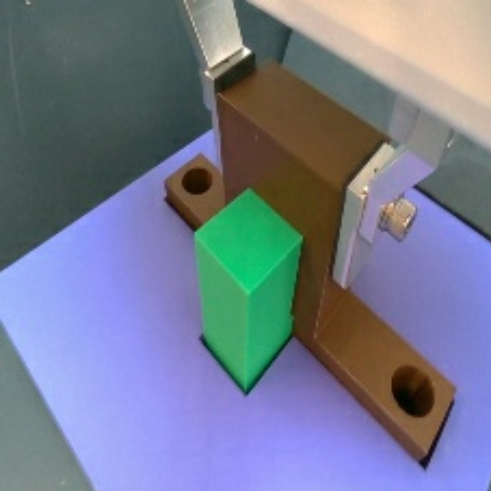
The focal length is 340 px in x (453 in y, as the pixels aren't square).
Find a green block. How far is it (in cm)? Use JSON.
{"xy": [251, 293], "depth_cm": 11.9}
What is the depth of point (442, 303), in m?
0.19
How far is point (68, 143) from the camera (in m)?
0.25
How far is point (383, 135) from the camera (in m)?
0.12
